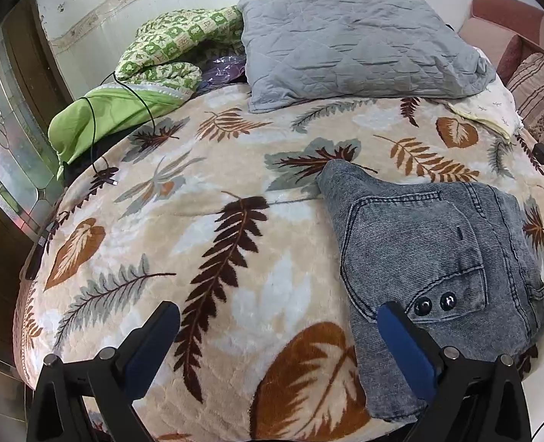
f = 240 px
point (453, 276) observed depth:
5.4 in
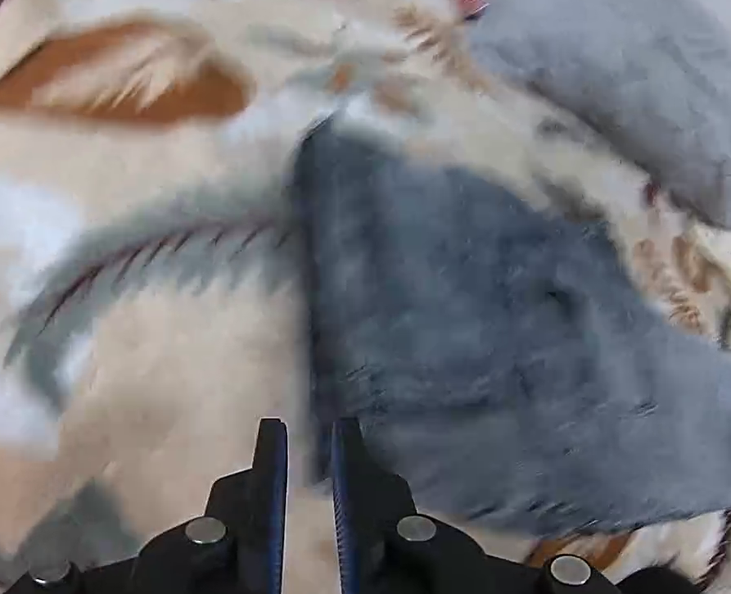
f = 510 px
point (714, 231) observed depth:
28.3 in
